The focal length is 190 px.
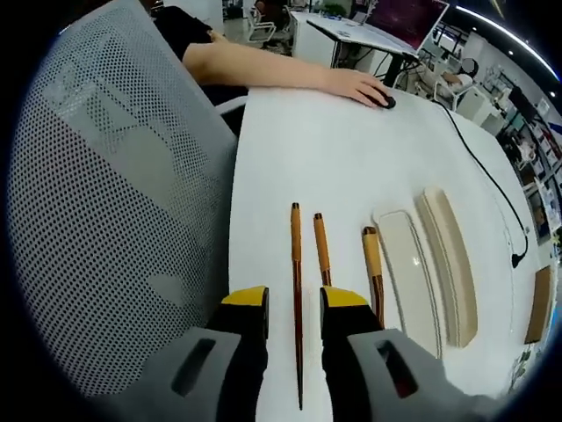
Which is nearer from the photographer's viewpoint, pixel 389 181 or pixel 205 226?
pixel 205 226

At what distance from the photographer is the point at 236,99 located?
0.475 m

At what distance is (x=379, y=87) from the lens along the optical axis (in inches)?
11.43

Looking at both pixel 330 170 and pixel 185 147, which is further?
pixel 330 170

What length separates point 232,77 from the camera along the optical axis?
28.2 cm

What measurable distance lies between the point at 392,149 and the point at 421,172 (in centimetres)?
6.2

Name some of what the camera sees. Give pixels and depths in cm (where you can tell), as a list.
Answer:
- wooden handle (372, 264): 17.3 cm
- chopstick (297, 290): 16.3 cm
- mesh chair (114, 193)
- tray (408, 272): 17.2 cm
- lid (452, 264)

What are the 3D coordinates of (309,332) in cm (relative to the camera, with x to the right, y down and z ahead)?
(1.8, 11.9, 14.4)

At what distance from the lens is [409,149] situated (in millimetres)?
269

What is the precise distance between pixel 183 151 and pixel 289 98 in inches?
9.00

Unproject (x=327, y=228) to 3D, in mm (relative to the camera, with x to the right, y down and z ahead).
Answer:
(40, 24, 194)

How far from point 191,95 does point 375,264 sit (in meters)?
0.270

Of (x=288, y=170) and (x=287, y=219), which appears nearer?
(x=287, y=219)

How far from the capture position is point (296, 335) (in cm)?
14.3

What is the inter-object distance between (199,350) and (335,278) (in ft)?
0.479

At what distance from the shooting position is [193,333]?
54 millimetres

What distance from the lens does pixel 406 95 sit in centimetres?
38.5

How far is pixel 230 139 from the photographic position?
24.4cm
